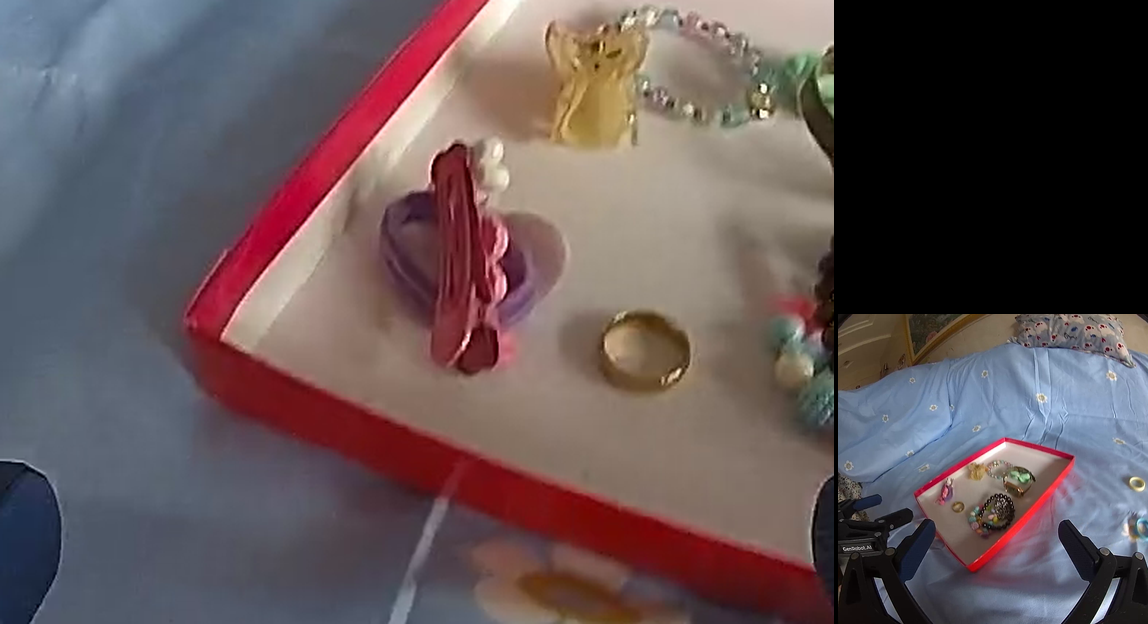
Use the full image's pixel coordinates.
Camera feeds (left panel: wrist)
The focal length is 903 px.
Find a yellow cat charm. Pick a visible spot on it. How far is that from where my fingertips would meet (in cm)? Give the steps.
Where the fingertips would meet: pixel (435, 451), depth ≈ 13.1 cm
Yellow cat charm: pixel (593, 84), depth ≈ 26.7 cm
Ahead = object depth - fingertip depth = 26.7 - 13.1 = 13.6 cm
Right of the fingertips ≈ 4.7 cm
Down from the fingertips ≈ -7.5 cm
Total distance = sqrt(ahead^2 + right^2 + down^2) = sqrt(13.6^2 + 4.7^2 + (-7.5)^2) = 16.2 cm
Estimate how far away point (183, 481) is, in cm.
18.6
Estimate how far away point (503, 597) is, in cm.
15.9
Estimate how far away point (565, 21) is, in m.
0.327
